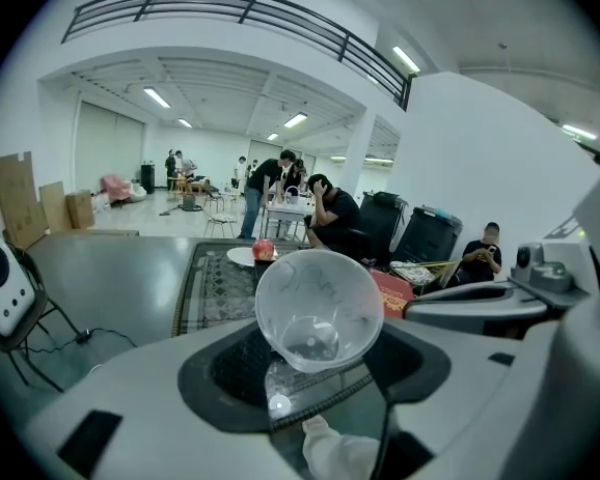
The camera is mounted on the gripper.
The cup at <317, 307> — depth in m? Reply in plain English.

0.10 m or so.

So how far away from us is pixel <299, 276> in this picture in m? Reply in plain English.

Around 0.09 m.

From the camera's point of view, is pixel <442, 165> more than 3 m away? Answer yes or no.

No

